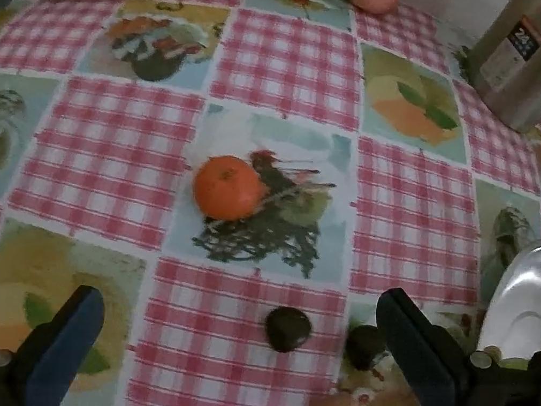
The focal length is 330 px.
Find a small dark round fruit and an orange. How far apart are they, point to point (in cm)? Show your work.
Small dark round fruit: at (286, 325), depth ≈ 17.1 cm
Orange: at (230, 190), depth ≈ 18.8 cm
Offset across the image ≈ 8.2 cm
Depth offset = 18.8 − 17.1 = 1.7 cm
Straight-line distance = √(offset across the image² + depth offset²) = √(8.2² + 1.7²) = 8.4 cm
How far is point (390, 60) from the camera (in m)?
0.288
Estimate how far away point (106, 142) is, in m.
0.225
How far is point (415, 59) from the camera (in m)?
0.297
